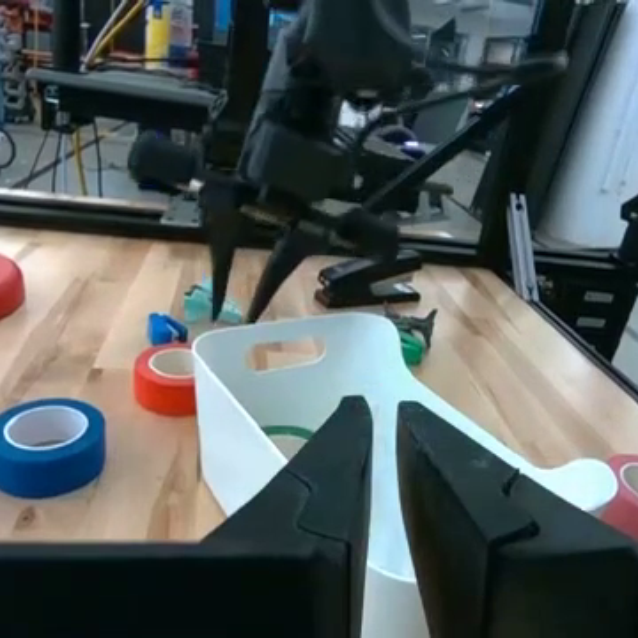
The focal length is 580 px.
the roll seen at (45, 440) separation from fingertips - 289mm
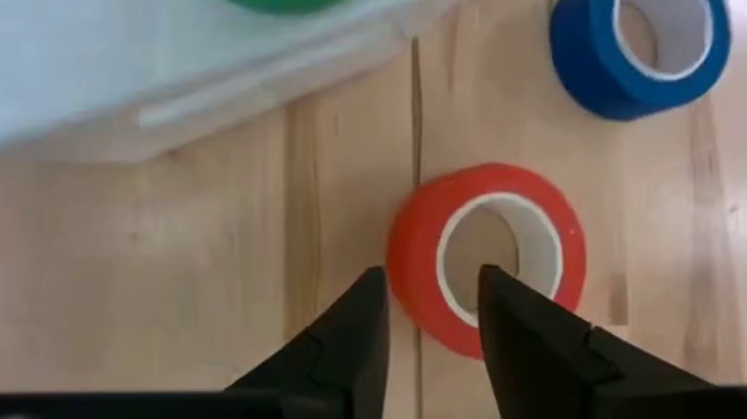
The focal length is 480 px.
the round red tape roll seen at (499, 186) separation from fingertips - 58mm
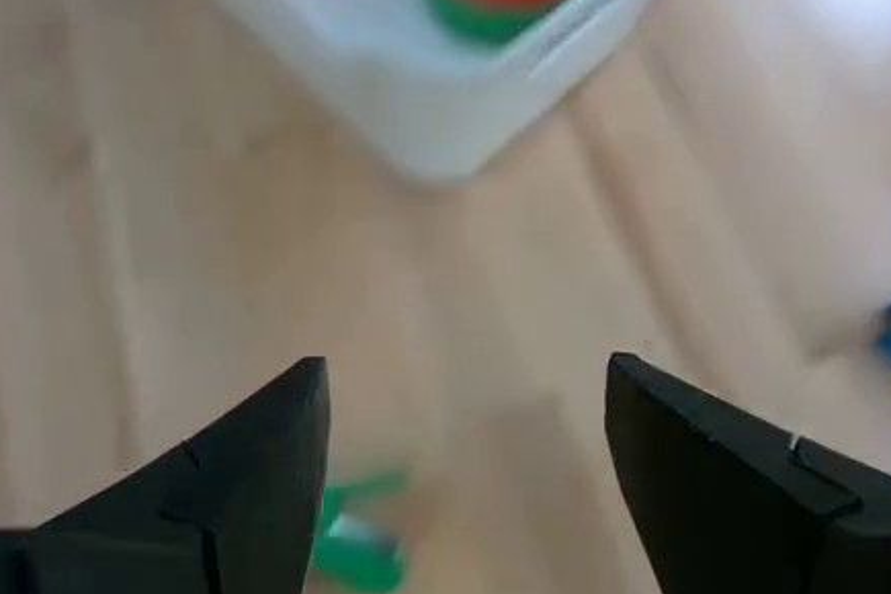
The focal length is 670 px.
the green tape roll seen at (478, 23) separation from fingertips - 184mm
